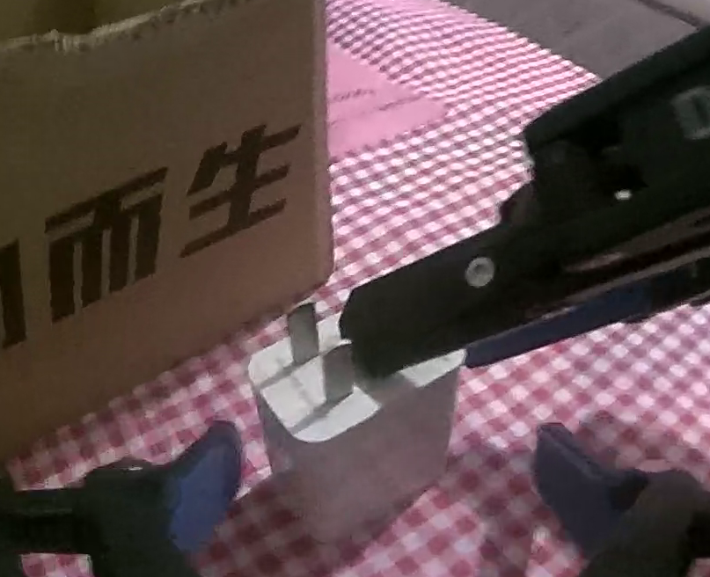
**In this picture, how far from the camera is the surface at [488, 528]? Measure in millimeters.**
160

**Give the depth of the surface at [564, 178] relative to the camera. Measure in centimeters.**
7.3

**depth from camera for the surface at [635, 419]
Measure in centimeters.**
18.3

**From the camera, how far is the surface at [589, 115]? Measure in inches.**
2.8

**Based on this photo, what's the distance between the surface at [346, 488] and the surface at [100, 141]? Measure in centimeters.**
9.4

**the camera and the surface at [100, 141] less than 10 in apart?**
yes

